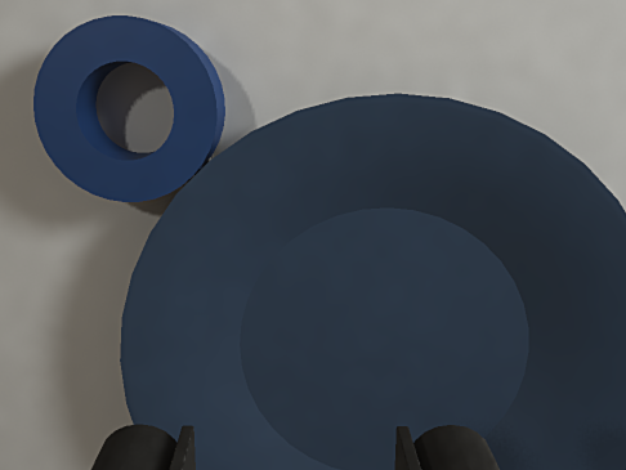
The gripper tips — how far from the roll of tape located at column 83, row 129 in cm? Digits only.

14.2

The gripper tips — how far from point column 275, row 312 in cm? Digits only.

13.1

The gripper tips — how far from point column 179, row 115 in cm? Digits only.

12.8

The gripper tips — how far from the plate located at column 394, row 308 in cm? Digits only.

13.4

